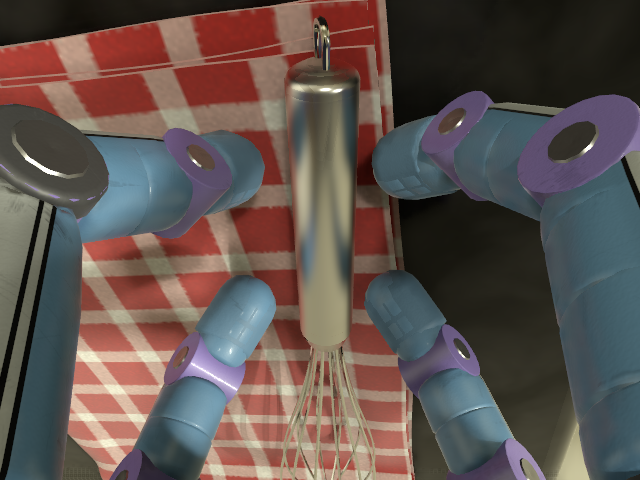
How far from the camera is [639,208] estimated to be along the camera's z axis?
71 millimetres

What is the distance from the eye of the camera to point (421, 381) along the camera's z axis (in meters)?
0.170

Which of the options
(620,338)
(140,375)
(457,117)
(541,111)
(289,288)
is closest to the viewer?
(620,338)

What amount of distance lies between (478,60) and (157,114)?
0.100 metres

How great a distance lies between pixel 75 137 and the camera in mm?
94

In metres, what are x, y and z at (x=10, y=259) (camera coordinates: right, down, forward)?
(-0.041, 0.003, 0.068)

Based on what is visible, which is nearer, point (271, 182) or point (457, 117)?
point (457, 117)

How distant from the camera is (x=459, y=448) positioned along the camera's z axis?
0.153 metres

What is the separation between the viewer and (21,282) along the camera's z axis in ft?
0.219

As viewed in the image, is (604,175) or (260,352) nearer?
(604,175)

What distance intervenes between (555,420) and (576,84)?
0.209m

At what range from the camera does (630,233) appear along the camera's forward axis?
7.0cm

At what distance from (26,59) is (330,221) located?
0.106m

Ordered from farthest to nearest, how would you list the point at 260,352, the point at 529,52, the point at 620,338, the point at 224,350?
the point at 260,352
the point at 224,350
the point at 529,52
the point at 620,338

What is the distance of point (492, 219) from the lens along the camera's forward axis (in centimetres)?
19.3

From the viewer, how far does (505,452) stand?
0.146 m

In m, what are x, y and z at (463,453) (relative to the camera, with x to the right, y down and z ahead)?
(0.042, 0.062, 0.151)

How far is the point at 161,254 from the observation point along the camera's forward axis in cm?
21.6

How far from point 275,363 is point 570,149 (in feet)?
0.676

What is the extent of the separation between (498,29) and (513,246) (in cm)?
8.7

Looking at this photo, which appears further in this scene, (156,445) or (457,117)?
(156,445)

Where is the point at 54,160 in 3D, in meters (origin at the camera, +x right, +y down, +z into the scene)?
(-0.044, -0.013, 0.085)
